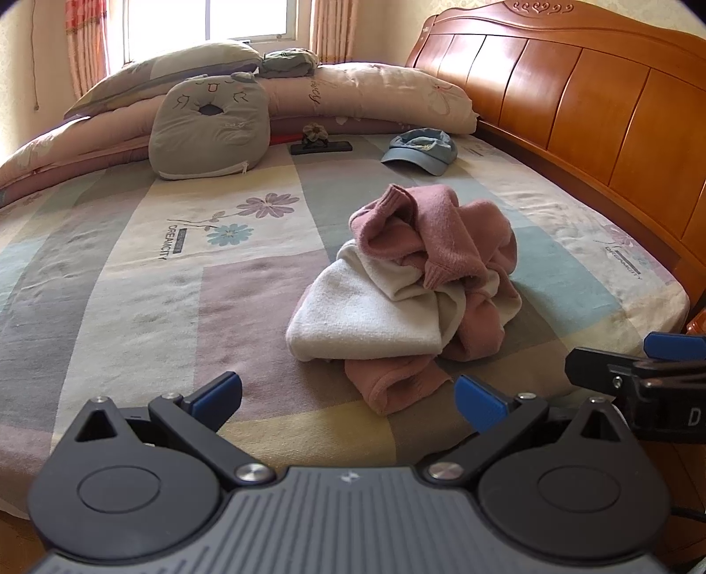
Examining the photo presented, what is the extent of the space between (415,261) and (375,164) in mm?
515

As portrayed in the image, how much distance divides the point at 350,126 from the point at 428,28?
1.13m

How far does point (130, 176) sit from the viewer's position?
0.69 metres

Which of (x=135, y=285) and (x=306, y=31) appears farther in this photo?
(x=306, y=31)

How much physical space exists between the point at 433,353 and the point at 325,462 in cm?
12.4

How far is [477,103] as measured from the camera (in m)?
1.06

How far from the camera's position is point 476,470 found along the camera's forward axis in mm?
60

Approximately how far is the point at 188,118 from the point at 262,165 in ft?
0.79

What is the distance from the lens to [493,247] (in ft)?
1.01

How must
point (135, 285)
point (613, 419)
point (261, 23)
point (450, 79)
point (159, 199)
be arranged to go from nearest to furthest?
point (613, 419)
point (135, 285)
point (159, 199)
point (450, 79)
point (261, 23)

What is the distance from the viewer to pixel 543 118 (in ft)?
2.57

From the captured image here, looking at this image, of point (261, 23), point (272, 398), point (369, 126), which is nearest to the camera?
point (272, 398)

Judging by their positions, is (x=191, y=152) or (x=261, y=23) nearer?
(x=191, y=152)

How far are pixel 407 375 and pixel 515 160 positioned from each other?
92.1 centimetres

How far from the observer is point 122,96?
704mm

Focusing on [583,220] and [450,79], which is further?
[450,79]

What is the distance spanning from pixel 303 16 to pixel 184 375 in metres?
2.70

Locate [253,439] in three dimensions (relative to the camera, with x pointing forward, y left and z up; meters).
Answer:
(0.248, 0.080, -0.117)

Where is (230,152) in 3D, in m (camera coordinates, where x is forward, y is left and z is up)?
(0.648, 0.265, 0.323)

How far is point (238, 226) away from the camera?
1.643 ft

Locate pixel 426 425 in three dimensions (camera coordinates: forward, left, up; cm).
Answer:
(27.0, -6.8, -11.2)

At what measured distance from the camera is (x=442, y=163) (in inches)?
29.12

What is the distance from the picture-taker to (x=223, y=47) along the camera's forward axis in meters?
0.74
